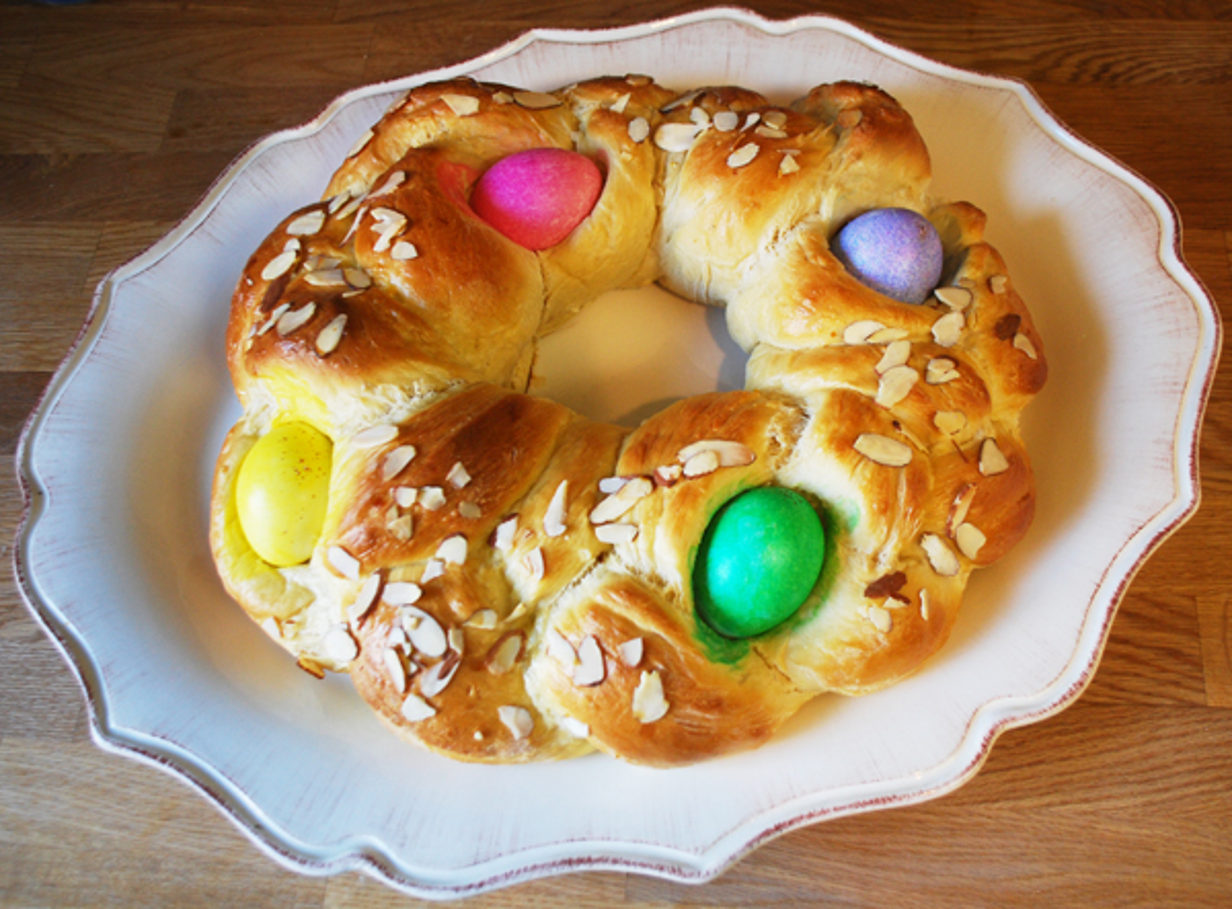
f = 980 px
- For this image, determine the depth of the green dyed egg at (758, 561). Answer in a sentence.
- That's 33.7 centimeters.
- How far is the braided bread wreath from where the picture was taken? Tell me briefly.
- About 35.2 centimeters.
- Quick sanity check: the pink dyed egg at (539, 195) more than 90 centimeters out from the camera?
- No
